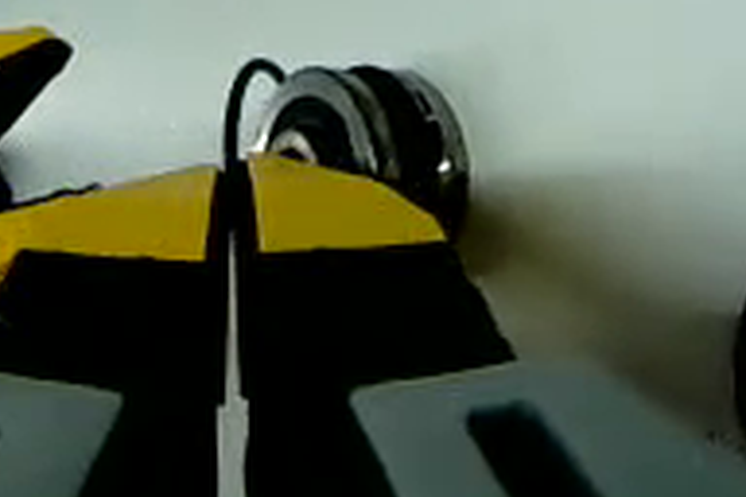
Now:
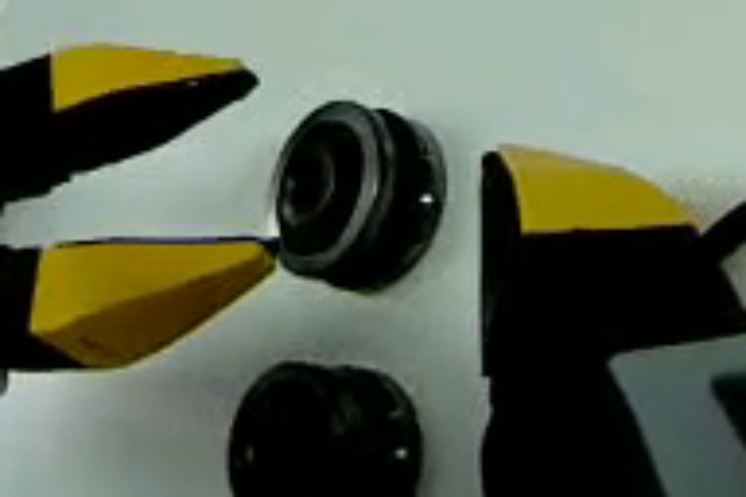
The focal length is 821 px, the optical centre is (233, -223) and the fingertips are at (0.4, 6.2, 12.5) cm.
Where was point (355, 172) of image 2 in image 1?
[345, 146]
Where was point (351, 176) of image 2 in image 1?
[344, 150]
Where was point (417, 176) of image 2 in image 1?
[425, 145]
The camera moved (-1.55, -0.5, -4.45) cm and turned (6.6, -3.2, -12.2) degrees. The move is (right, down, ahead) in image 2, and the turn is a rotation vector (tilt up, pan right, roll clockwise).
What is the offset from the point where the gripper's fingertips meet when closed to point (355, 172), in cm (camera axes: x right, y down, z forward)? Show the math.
In image 1: (345, 146)
Lens distortion: significant, but it mostly cancels in the depth
Corrected for the turn = (345, 146) rotated by (-6.6, 3.2, 12.2) degrees = (303, 291)
Shift in y = 291 - 172 = 119 px
Pixels from centre = 291 - (-223) = 514 px
Depth = (focal length * move down - pixels from centre * move ahead) / shift = (821 * (-0.5) - 514 * (-4.45)) / 119 = (-410.5 - (-2287.3)) / 119 = 1876.8 / 119 = 15.8 cm
Right of the camera: about 2.6 cm
Down from the camera: about 8.4 cm
Offset = (right, down, depth) - fingertips = (2.6, 8.4, 15.8) - (0.4, 6.2, 12.5) = (2.2, 2.2, 3.3) cm
Is that point where the fingertips would close? no
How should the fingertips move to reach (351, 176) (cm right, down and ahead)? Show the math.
In image 1: (344, 150)
Lens distortion: significant, but it mostly cancels in the depth
Corrected for the turn = (344, 150) rotated by (-6.6, 3.2, 12.2) degrees = (301, 295)
Shift in y = 295 - 176 = 119 px
Pixels from centre = 295 - (-223) = 518 px
Depth = (focal length * move down - pixels from centre * move ahead) / shift = (821 * (-0.5) - 518 * (-4.45)) / 119 = (-410.5 - (-2305.1)) / 119 = 1894.6 / 119 = 15.9 cm
Right of the camera: about 2.5 cm
Down from the camera: about 8.5 cm
Offset = (right, down, depth) - fingertips = (2.5, 8.5, 15.9) - (0.4, 6.2, 12.5) = (2.1, 2.3, 3.4) cm
Is that point where the fingertips would close? no
